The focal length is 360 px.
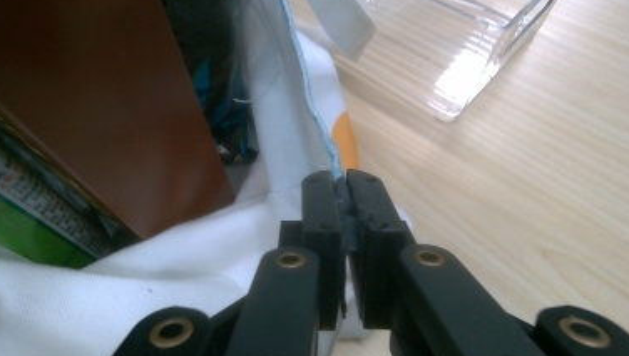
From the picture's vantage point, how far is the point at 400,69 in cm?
29.1

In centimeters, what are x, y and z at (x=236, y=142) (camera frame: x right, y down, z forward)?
(-4.8, -2.2, 22.5)

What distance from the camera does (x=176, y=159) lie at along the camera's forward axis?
0.484 feet

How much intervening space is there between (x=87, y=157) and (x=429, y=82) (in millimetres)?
243

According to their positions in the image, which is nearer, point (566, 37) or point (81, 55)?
point (81, 55)

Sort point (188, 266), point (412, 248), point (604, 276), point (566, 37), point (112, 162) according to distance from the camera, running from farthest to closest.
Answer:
point (566, 37) → point (604, 276) → point (188, 266) → point (112, 162) → point (412, 248)

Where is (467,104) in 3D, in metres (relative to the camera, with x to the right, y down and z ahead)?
(0.113, -0.054, 0.271)

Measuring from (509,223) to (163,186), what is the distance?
196 millimetres

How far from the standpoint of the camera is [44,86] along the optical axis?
0.294 feet

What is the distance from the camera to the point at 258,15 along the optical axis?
167 millimetres

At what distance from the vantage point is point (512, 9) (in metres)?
0.338

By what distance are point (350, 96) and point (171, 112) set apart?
168 mm

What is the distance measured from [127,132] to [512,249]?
0.208 metres

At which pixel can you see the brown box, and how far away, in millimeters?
(77,82), 96 millimeters

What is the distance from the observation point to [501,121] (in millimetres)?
264

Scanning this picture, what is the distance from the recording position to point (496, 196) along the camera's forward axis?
0.231 metres

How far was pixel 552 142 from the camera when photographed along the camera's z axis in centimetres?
25.5
